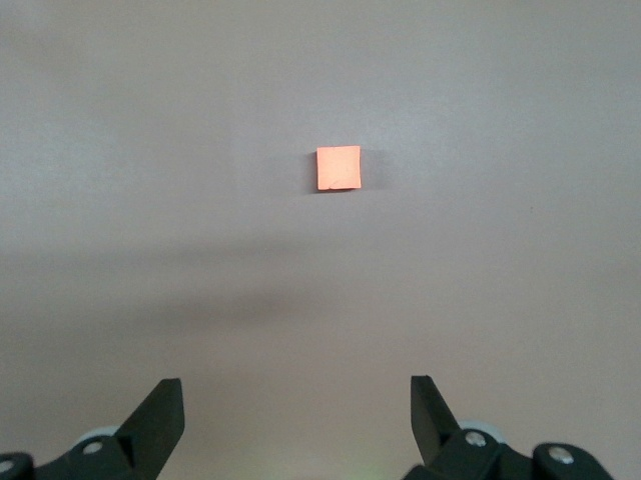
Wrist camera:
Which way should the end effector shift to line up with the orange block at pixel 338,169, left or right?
right

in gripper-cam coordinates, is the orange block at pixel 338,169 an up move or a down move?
up

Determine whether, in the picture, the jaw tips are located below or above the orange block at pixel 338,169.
below

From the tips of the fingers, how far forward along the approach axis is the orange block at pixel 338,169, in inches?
16.0 inches

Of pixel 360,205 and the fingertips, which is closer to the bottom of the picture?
the fingertips

